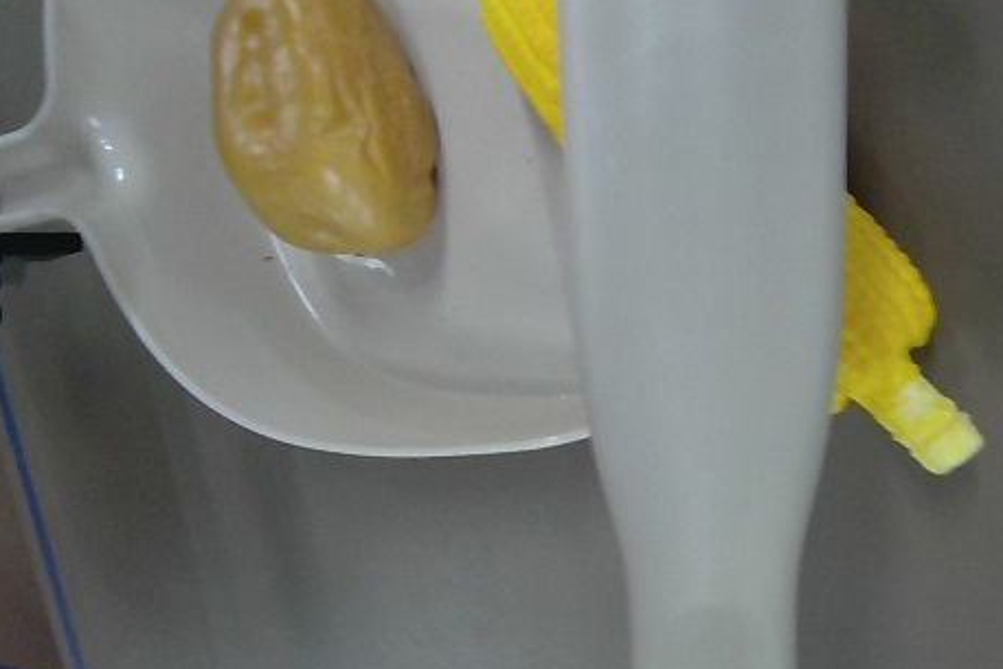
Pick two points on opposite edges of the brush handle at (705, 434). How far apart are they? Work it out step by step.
Physical span ≈ 2.6 cm
Endpoints: (593, 434), (824, 434)
Apparent span = 824 − 593 = 231 px
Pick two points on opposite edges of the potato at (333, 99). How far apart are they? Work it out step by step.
Physical span ≈ 6.6 cm
Endpoints: (221, 152), (408, 65)
Apparent span = √((408 − 221)² + (152 − 65)²) = 206 px
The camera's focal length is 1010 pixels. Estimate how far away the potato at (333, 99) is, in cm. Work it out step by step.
Distance = focal length × physical span / apparent span = 1010 × 6.6 / 206 = 32.4 cm
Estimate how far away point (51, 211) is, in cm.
35.2
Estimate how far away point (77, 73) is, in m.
0.340
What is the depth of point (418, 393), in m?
0.357
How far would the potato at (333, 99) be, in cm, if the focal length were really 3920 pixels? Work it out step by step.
Distance = focal length × physical span / apparent span = 3920 × 6.6 / 206 = 125.6 cm
